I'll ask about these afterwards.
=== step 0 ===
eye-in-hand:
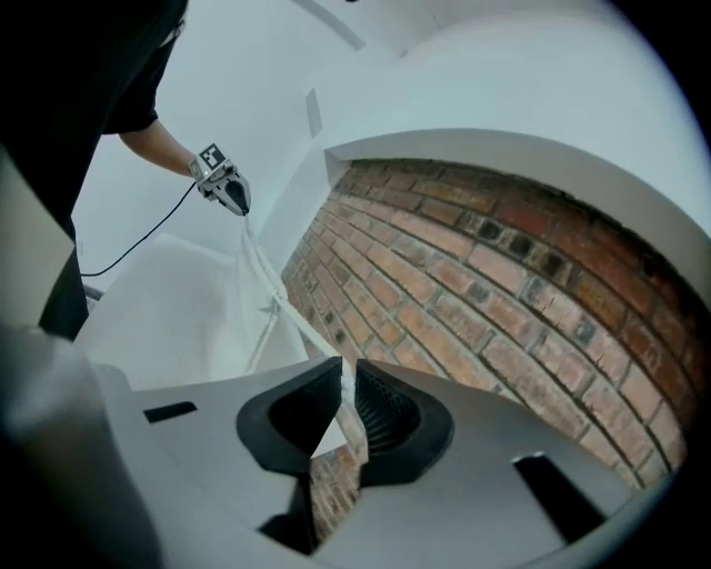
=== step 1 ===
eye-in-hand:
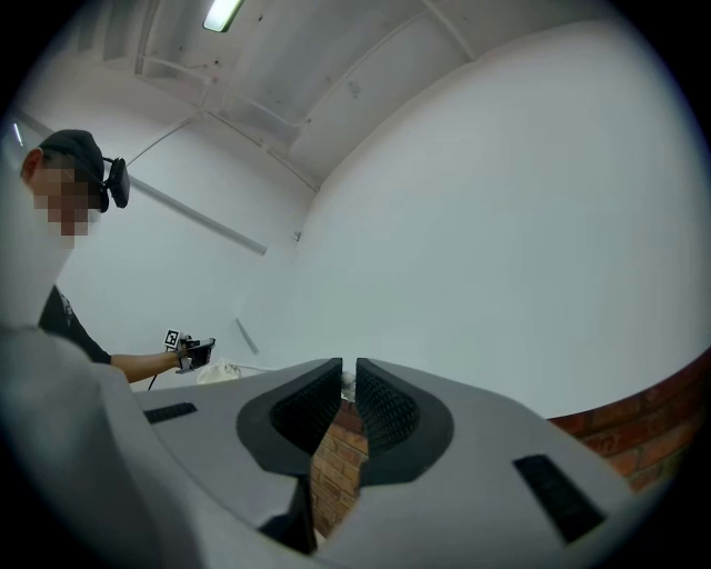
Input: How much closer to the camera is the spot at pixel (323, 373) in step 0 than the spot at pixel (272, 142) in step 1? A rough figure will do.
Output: 48 inches
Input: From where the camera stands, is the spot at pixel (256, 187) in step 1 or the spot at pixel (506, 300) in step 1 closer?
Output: The spot at pixel (506, 300) in step 1
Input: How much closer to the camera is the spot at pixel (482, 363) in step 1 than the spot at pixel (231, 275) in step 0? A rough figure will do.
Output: 18 inches
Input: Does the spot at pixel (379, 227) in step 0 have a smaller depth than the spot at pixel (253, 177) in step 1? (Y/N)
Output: Y
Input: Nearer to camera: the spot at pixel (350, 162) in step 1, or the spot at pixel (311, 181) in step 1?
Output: The spot at pixel (350, 162) in step 1
